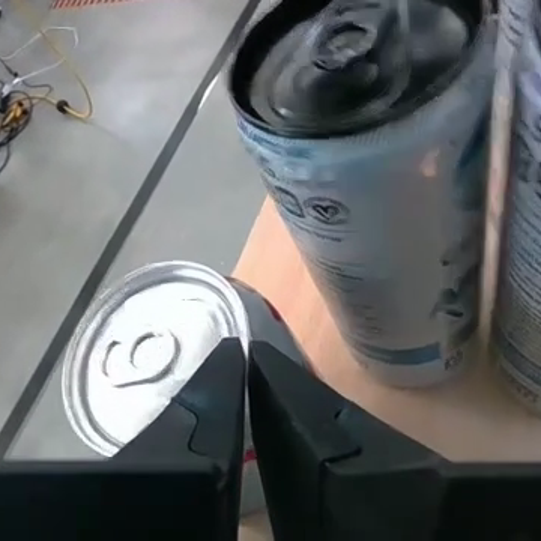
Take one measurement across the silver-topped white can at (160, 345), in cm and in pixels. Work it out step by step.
Physical size ≈ 5.9 cm
Opposite edges: (63, 392), (262, 297)
Size in the image = √((262 − 63)² + (392 − 297)²) = 221 px
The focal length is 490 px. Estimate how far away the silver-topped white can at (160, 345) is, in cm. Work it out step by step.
Distance from the camera = focal length × physical size ÷ size in the image = 490 × 5.9 ÷ 221 = 13.1 cm
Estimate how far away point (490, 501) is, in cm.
3.5
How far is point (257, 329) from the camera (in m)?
0.12
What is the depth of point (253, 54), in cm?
11.6
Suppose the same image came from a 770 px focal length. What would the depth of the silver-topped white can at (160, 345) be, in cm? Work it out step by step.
Distance from the camera = focal length × physical size ÷ size in the image = 770 × 5.9 ÷ 221 = 20.6 cm
